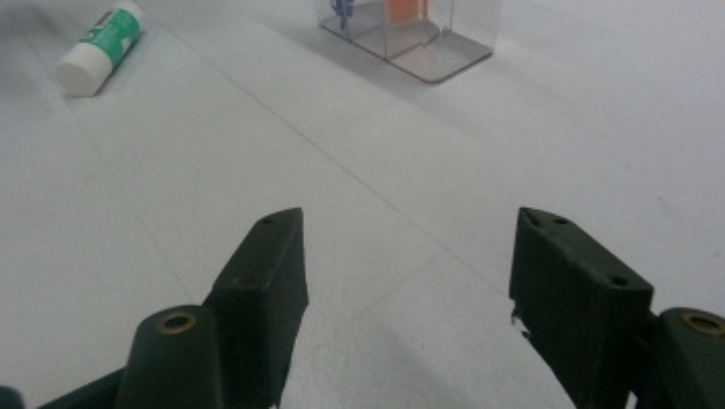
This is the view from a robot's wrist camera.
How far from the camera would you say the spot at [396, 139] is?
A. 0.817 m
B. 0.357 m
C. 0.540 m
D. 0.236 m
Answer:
D
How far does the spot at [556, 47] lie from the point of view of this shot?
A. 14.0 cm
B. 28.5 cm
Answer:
B
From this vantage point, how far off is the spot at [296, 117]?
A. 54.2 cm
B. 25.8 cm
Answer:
B
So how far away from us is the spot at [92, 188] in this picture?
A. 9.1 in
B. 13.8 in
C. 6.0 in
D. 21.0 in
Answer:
A
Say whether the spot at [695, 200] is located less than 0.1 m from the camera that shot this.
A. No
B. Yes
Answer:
A
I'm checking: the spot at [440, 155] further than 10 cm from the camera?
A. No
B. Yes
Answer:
B
